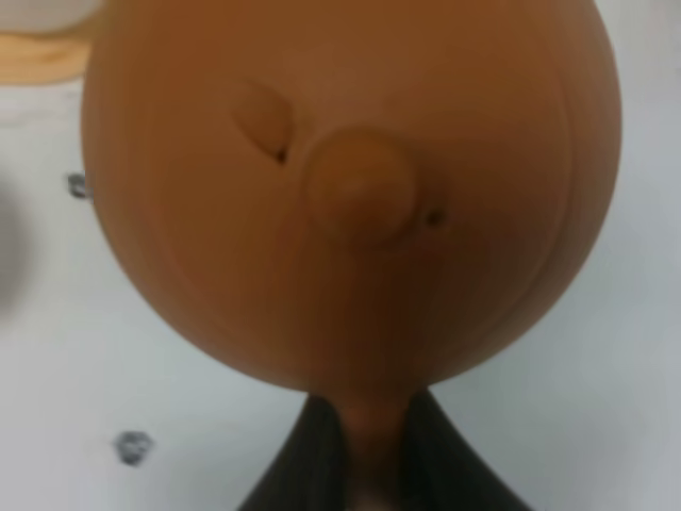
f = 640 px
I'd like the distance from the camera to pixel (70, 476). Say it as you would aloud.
One hundred eighty millimetres

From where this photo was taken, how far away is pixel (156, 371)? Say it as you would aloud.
One hundred ninety millimetres

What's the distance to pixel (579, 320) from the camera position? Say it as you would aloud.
Two hundred fifty-seven millimetres

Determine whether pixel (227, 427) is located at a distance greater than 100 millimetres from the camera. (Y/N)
Y

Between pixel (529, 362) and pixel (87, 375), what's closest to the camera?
Pixel (87, 375)

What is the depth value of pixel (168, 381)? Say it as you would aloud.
One hundred ninety-two millimetres

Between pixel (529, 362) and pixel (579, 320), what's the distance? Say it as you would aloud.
Thirty millimetres

